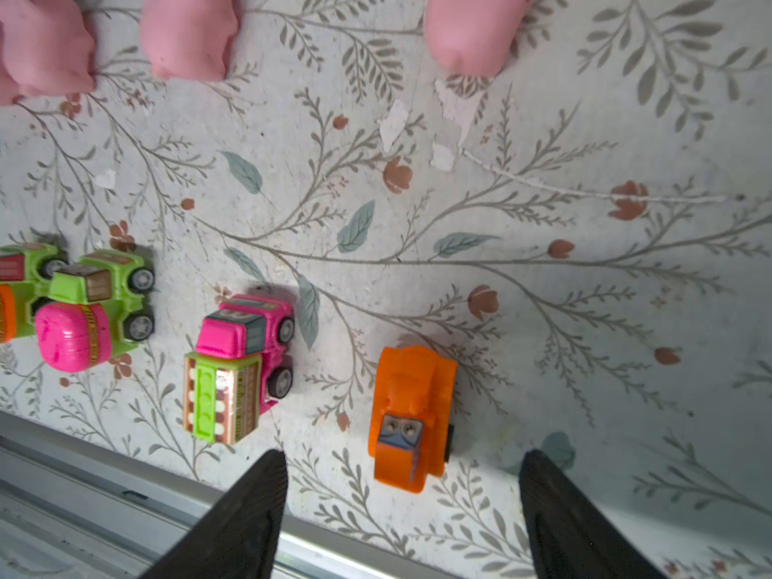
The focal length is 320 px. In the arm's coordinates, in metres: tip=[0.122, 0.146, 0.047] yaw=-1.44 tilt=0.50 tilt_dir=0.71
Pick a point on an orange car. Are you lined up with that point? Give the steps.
Orange car: at (412, 416)
Spot straight below the gripper: (407, 454)
Gap right in the image ≈ 0.000 m
Gap up in the image ≈ 0.007 m
Image right, in the arm's axes = (cos(yaw), sin(yaw)) = (cos(-1.44), sin(-1.44)) = (0.130, -0.991)
Image up, in the arm's axes = (-sin(yaw), cos(yaw)) = (0.991, 0.130)
Move = gap right × image right + gap up × image up = 0.000 × (0.130, -0.991) + 0.007 × (0.991, 0.130) = (0.007, 0.001) m
Goal = tip + move = (0.122, 0.146) + (0.007, 0.001) = (0.129, 0.147) m
Distance to move = √(0.007² + 0.001²) = 0.007 m
Lined up (within 0.02 m)? 0.007 < 0.02, so yes
